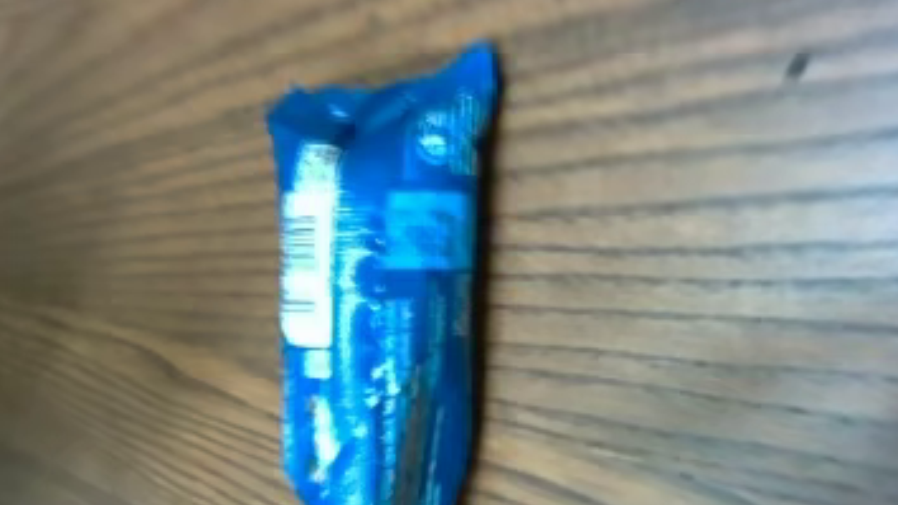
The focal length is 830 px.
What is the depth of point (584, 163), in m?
0.18
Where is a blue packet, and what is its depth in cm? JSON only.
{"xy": [374, 145], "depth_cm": 19.1}
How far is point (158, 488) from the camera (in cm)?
31.5
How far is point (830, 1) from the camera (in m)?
0.15
